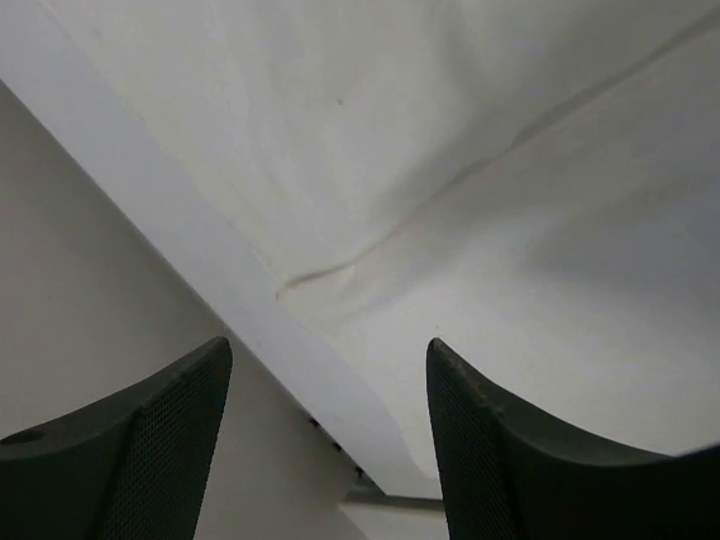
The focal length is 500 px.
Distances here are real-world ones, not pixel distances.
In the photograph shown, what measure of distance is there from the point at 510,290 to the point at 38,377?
0.309 meters

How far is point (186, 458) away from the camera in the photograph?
4.01 inches

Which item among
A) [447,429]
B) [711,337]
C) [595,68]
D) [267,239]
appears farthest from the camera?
[267,239]

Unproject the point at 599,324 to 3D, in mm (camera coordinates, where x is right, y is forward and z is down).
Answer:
(85, 178, 20)

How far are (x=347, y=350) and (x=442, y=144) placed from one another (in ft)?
0.476

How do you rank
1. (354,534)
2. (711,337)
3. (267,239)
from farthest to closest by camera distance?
(354,534) > (267,239) > (711,337)

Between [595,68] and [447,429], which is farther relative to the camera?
[595,68]

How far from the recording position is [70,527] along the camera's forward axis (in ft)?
0.198

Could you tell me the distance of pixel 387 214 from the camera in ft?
0.664

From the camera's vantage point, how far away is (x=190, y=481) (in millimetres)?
105

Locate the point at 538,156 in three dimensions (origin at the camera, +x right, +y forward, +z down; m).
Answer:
(0.055, 0.155, -0.035)

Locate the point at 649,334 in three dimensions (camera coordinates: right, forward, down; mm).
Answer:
(98, 170, 22)

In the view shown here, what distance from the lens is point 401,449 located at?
317 millimetres

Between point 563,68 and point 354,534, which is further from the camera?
point 354,534

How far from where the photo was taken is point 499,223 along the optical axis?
0.578ft

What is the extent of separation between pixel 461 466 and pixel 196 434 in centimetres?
5.8

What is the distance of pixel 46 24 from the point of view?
0.247 m

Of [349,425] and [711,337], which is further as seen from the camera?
[349,425]

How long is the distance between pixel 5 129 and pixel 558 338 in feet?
1.277

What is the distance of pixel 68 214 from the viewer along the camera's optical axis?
1.171 ft

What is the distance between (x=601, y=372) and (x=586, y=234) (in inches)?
2.45

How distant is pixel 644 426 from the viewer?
0.647ft

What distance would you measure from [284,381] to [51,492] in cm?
30.0
